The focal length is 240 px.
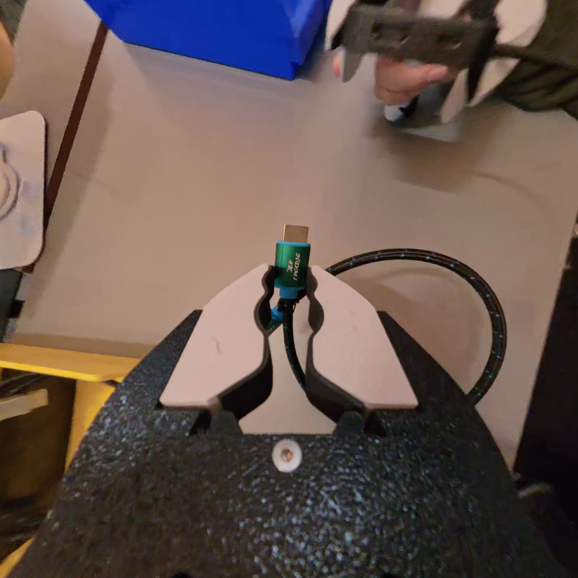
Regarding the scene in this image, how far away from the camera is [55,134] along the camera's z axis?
34.3 cm

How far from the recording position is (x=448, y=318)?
0.738 ft

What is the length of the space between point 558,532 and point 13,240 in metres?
0.686

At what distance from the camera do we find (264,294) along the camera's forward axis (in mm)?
102

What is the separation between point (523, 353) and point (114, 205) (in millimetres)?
470

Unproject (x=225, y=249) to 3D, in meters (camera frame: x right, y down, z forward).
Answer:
(-0.073, -0.045, 0.277)

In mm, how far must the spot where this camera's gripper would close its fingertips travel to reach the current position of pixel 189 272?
182

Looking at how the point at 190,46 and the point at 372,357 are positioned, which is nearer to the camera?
the point at 372,357

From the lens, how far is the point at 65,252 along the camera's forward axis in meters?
0.322

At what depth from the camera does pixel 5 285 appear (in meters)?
0.338

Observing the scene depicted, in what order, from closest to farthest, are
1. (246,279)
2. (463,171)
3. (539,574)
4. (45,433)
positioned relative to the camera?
(539,574) → (246,279) → (463,171) → (45,433)

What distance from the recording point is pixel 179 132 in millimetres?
302

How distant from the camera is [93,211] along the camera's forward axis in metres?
0.319

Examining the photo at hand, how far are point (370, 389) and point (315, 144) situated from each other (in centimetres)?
27.3

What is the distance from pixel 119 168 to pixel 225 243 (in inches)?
7.35

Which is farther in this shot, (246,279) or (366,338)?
(246,279)

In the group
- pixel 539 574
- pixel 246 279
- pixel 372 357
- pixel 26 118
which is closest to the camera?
pixel 539 574

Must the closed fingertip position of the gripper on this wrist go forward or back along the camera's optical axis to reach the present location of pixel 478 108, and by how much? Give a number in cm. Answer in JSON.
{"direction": "forward", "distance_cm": 9.2}

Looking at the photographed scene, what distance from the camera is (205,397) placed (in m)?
0.063

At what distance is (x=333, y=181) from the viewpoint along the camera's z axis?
0.258 metres

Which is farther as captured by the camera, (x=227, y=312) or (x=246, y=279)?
(x=246, y=279)

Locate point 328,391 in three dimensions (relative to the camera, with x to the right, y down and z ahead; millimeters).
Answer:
(11, 29, 68)

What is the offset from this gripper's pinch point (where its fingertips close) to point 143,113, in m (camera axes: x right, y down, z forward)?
(-0.188, -0.217, 0.172)

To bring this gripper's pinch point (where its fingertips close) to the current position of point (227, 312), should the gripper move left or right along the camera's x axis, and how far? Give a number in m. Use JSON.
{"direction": "left", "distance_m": 0.023}

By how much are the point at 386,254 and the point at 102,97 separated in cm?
43.7

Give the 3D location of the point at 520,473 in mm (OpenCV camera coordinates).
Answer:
(238, 189, 248)

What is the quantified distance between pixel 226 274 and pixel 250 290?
17.8cm
